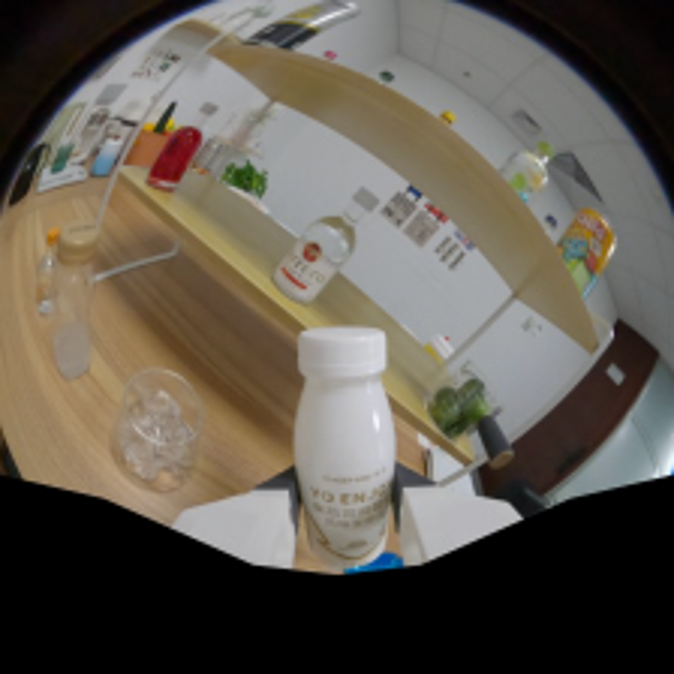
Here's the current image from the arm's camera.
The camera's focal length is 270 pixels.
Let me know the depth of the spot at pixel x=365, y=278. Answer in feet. 6.5 ft
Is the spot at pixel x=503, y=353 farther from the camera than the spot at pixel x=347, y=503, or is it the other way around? the spot at pixel x=503, y=353
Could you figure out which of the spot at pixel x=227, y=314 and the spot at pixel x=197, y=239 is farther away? the spot at pixel x=227, y=314
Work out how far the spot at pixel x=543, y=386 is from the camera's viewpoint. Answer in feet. 6.8 ft
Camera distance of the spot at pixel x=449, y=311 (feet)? 6.4 ft
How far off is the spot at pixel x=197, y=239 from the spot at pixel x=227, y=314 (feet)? 0.8 ft
